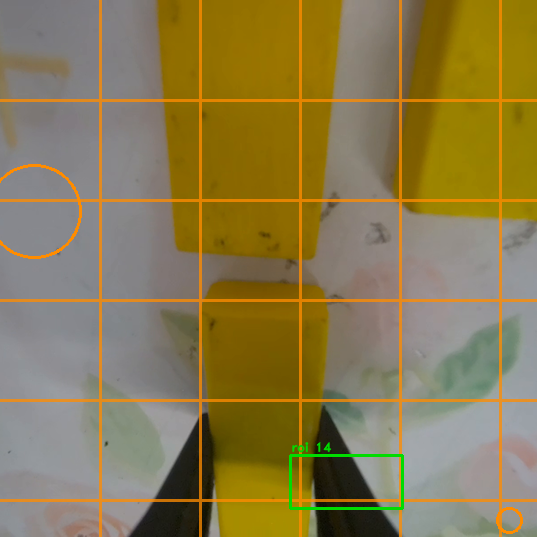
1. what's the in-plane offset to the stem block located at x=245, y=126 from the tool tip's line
Left by 0.4 centimeters / up by 8.4 centimeters
